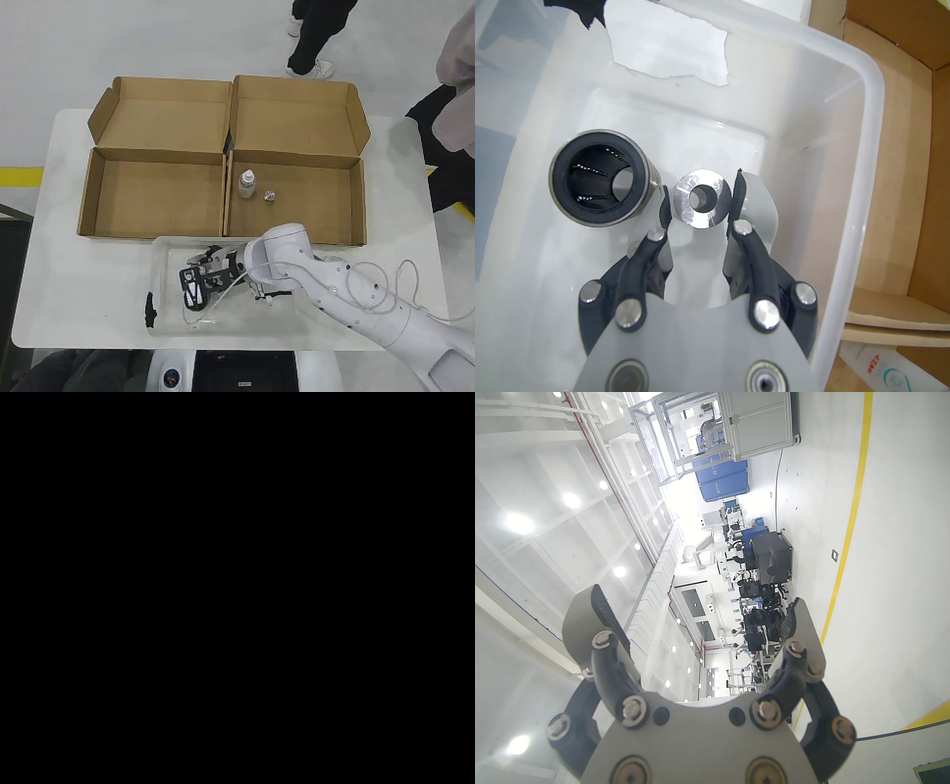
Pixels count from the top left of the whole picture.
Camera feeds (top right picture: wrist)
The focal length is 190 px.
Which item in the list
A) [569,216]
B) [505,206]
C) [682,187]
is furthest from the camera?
[505,206]

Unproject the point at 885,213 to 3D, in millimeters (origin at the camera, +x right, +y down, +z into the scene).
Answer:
(193, 20, 201)

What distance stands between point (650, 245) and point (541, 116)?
16.1 centimetres

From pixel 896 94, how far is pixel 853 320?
25.9cm

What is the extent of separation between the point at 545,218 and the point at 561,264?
0.04 metres

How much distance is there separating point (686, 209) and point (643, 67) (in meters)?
0.10

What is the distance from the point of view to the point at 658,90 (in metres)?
0.15

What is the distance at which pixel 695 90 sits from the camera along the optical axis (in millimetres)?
138

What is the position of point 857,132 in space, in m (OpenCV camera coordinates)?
(0.073, -0.031, 0.089)

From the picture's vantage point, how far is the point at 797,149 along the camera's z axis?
13.7 centimetres

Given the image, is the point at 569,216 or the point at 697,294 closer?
the point at 569,216

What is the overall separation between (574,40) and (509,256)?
0.18 m

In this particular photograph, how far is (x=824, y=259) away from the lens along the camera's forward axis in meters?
0.09

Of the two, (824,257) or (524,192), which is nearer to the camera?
(824,257)

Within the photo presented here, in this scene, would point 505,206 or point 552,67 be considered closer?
point 552,67

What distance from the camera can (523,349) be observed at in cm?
14.3

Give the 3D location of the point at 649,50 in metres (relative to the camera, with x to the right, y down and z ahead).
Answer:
(-0.039, -0.090, 0.106)

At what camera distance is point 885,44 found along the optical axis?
8.02 inches

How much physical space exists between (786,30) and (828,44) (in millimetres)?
22

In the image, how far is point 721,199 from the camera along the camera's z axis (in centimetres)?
11.6

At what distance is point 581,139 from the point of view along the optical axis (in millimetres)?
92

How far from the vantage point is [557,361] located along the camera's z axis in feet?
0.49

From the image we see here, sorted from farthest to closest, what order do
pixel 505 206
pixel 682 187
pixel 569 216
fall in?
pixel 505 206 > pixel 682 187 > pixel 569 216
